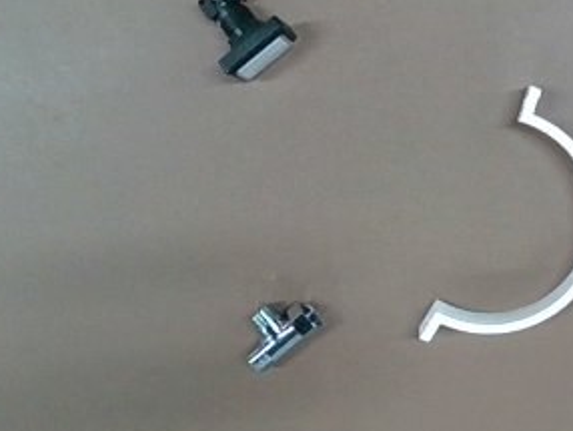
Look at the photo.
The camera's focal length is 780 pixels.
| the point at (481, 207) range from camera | 21.4 in |
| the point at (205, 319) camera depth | 23.4 in |
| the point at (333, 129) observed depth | 21.9 in |
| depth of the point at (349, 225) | 22.2 in |
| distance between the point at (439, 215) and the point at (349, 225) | 2.6 in |
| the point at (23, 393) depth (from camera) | 24.8 in |
